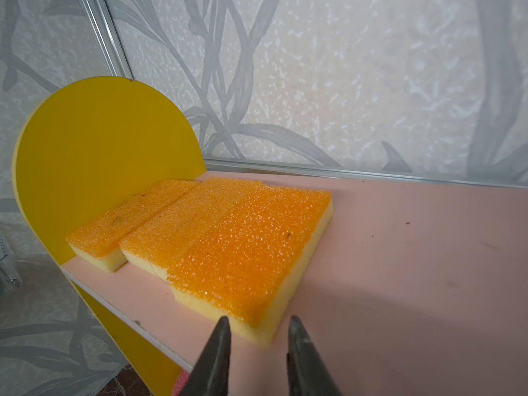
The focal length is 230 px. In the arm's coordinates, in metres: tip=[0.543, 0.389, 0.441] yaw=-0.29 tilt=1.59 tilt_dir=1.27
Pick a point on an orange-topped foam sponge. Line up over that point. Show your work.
Orange-topped foam sponge: at (236, 275)
Going straight down, the gripper lands at: (264, 360)
Error right in the image ≈ -0.009 m
Error up in the image ≈ 0.031 m
Image right, in the arm's axes = (cos(yaw), sin(yaw)) = (cos(-0.29), sin(-0.29)) = (0.958, -0.286)
Image up, in the arm's axes = (-sin(yaw), cos(yaw)) = (0.286, 0.958)
Move = error right * image right + error up * image up = -0.009 * (0.958, -0.286) + 0.031 * (0.286, 0.958) = (0.000, 0.032) m
Target = tip + move = (0.543, 0.389) + (0.000, 0.032) = (0.543, 0.421) m
Length of the move = sqrt(0.000^2 + 0.032^2) = 0.032 m
Already lined up (within 0.02 m)? 0.032 >= 0.02, so no
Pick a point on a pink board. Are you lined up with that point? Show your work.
Pink board: at (439, 299)
Going straight down, the gripper lands at: (264, 360)
Error right in the image ≈ 0.089 m
Error up in the image ≈ 0.015 m
Image right, in the arm's axes = (cos(yaw), sin(yaw)) = (cos(-0.29), sin(-0.29)) = (0.958, -0.286)
Image up, in the arm's axes = (-sin(yaw), cos(yaw)) = (0.286, 0.958)
Move = error right * image right + error up * image up = 0.089 * (0.958, -0.286) + 0.015 * (0.286, 0.958) = (0.090, -0.011) m
Target = tip + move = (0.543, 0.389) + (0.090, -0.011) = (0.633, 0.378) m
Length of the move = sqrt(0.090^2 + (-0.011)^2) = 0.091 m
Lined up (within 0.02 m)? 0.091 >= 0.02, so no
